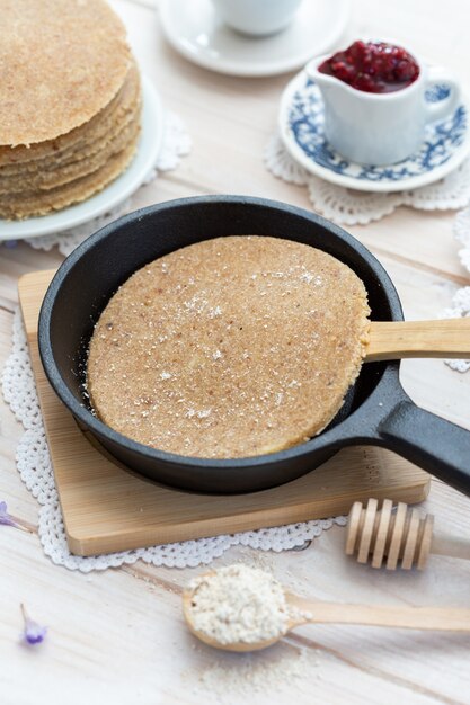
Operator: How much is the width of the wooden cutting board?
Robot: Roughly 16.6 centimeters
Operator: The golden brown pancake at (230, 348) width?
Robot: Roughly 13.2 centimeters
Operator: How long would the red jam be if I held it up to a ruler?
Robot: Roughly 5.1 centimeters
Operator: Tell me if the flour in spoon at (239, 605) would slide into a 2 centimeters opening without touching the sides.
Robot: No
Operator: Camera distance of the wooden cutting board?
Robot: Roughly 70.0 centimeters
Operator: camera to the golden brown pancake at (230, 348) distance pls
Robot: Roughly 71.6 centimeters
